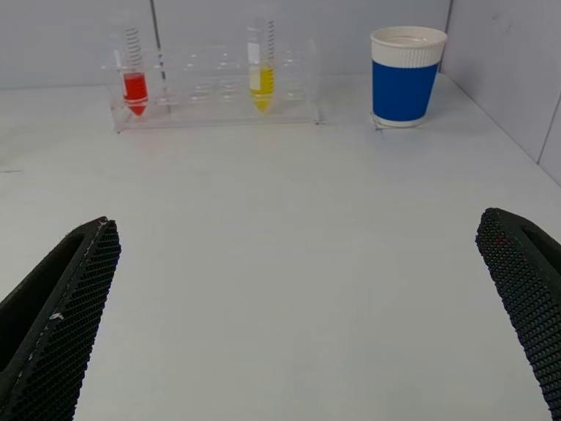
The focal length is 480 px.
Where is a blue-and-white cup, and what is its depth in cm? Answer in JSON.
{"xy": [402, 90], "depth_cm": 49.7}
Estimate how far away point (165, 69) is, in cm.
68.7
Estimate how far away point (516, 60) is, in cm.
48.3
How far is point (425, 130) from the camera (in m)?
0.522
